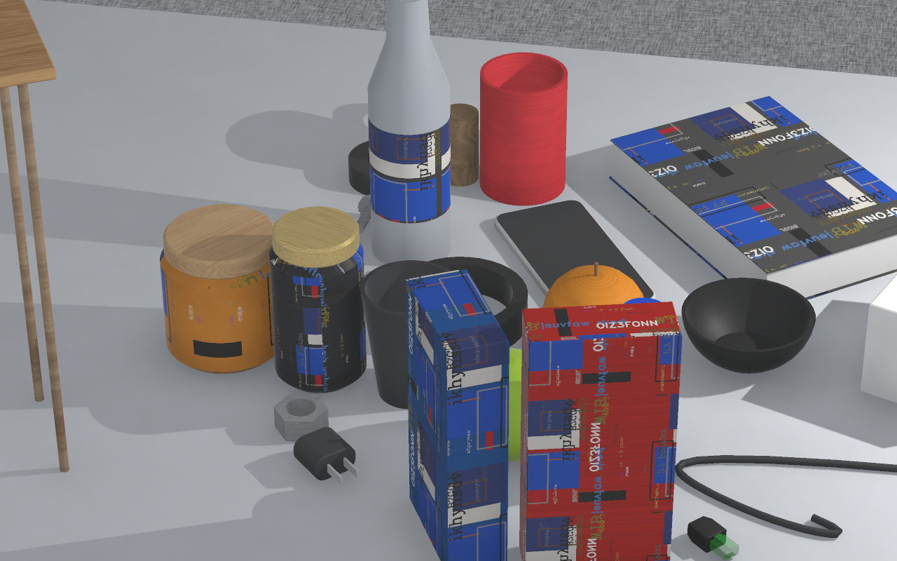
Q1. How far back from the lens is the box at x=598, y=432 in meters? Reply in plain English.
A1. Maybe 1.52 m.

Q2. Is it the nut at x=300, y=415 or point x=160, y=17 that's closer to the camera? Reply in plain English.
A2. Looks like the nut at x=300, y=415.

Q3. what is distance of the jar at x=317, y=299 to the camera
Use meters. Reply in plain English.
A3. Close to 1.71 m.

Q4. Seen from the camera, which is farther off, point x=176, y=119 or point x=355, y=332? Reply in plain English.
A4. I think point x=176, y=119.

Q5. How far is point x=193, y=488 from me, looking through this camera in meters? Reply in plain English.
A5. Roughly 1.67 m.

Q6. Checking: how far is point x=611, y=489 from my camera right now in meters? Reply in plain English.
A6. I'd estimate 1.55 m.

